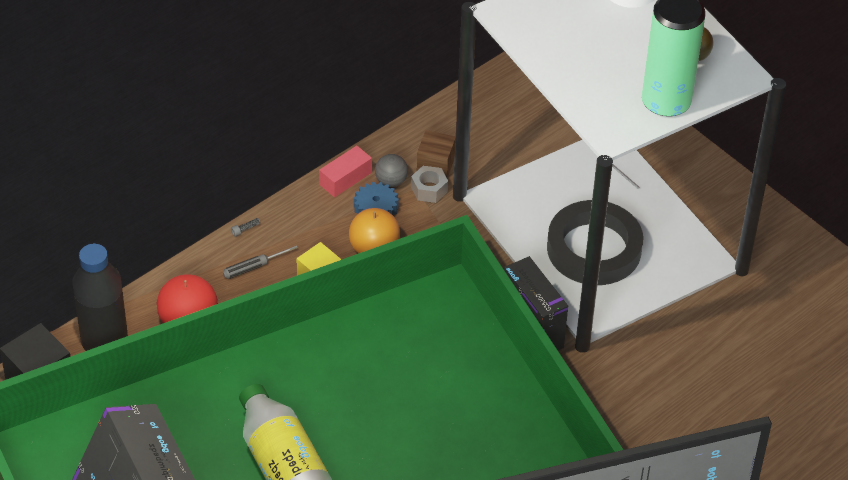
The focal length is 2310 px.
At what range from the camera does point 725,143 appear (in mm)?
3694

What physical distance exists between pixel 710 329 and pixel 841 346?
149 millimetres

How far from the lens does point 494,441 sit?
2526mm

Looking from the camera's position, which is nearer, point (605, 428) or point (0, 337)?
point (605, 428)

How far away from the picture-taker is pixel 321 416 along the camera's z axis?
2.54 metres

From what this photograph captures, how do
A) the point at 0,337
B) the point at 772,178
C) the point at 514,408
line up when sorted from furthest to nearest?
the point at 772,178 → the point at 0,337 → the point at 514,408

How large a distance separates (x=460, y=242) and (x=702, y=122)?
3.787ft

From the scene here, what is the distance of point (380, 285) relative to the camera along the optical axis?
2649 millimetres

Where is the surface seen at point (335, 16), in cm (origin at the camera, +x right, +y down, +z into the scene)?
(-14.8, -37.4, 386.5)

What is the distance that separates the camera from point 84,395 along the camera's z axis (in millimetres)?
2542

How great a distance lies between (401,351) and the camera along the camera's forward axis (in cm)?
260.5

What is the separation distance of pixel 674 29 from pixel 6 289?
1467mm

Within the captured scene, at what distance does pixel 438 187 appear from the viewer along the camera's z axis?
8.995 feet

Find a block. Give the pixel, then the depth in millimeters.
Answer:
[345,171], 2750 millimeters

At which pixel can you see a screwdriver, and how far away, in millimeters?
(250, 264), 2669 millimeters

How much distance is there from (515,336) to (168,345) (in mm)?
388

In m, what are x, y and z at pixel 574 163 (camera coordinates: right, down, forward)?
(0.182, -0.093, 2.795)

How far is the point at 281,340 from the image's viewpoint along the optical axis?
2611 mm

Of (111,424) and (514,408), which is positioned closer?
(111,424)
